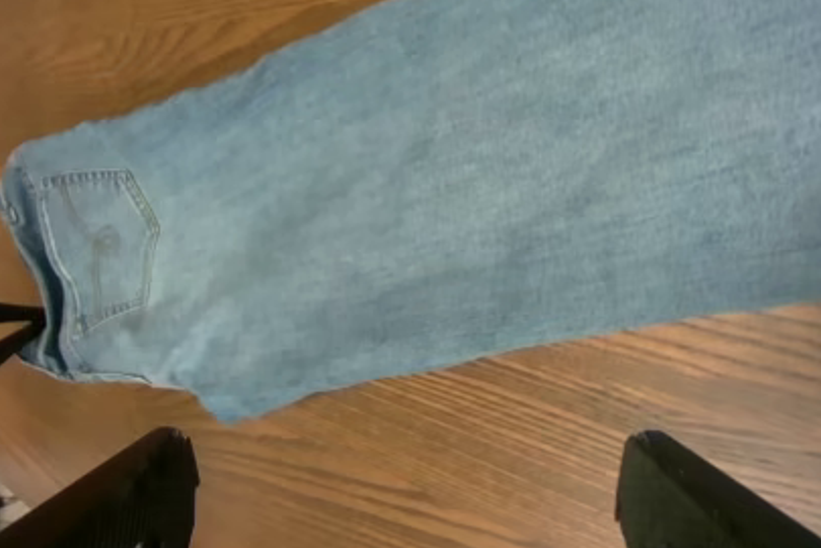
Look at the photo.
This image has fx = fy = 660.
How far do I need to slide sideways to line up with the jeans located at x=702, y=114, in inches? 4.7 inches right.
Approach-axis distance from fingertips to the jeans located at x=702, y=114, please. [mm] 187 millimeters.
